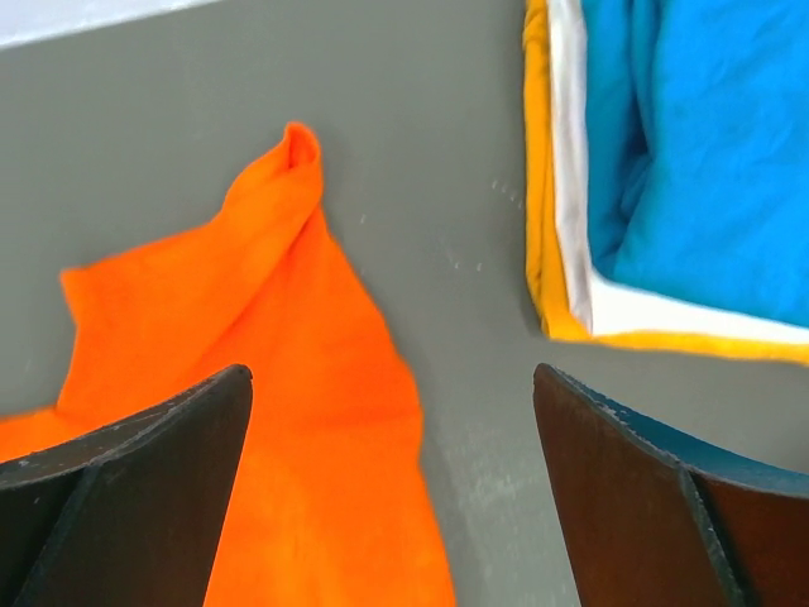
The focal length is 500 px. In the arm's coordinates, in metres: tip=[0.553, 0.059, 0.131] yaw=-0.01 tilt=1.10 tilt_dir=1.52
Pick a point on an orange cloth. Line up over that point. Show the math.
Orange cloth: at (330, 524)
Spot straight below the gripper: (378, 391)
Gap right in the image ~ -0.020 m
Gap up in the image ~ -0.061 m
Image right, in the arm's axes = (cos(yaw), sin(yaw)) = (cos(-0.01), sin(-0.01)) = (1.000, -0.010)
Image up, in the arm's axes = (-sin(yaw), cos(yaw)) = (0.010, 1.000)
Move = gap right * image right + gap up * image up = -0.020 * (1.000, -0.010) + (-0.061) * (0.010, 1.000) = (-0.021, -0.061) m
Goal = tip + move = (0.553, 0.059) + (-0.021, -0.061) = (0.532, -0.002) m
Length of the move = sqrt((-0.021)**2 + (-0.061)**2) = 0.065 m
Lined up to begin with (within 0.02 m)? 0.065 >= 0.02, so no
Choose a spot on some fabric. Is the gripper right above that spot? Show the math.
Fabric: at (611, 309)
Spot straight below the gripper: (378, 391)
Gap right in the image ~ 0.102 m
Gap up in the image ~ 0.035 m
Image right, in the arm's axes = (cos(yaw), sin(yaw)) = (cos(-0.01), sin(-0.01)) = (1.000, -0.010)
Image up, in the arm's axes = (-sin(yaw), cos(yaw)) = (0.010, 1.000)
Move = gap right * image right + gap up * image up = 0.102 * (1.000, -0.010) + 0.035 * (0.010, 1.000) = (0.102, 0.034) m
Goal = tip + move = (0.553, 0.059) + (0.102, 0.034) = (0.655, 0.093) m
Length of the move = sqrt(0.102**2 + 0.034**2) = 0.108 m
Lined up (within 0.02 m)? 0.108 >= 0.02, so no
